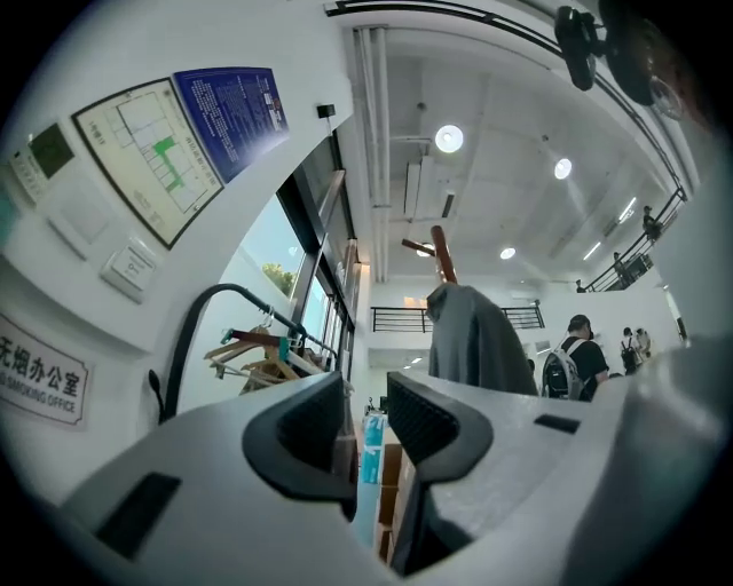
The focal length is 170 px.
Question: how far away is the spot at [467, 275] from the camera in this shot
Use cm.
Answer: 558.6 cm.

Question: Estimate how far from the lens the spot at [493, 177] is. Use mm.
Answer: 2986 mm.

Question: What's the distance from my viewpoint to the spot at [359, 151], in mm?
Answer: 2384 mm.

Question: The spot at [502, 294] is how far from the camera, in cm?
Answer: 503.0 cm.

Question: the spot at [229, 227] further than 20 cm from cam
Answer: Yes.

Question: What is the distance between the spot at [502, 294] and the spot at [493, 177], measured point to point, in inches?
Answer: 152.1 in.

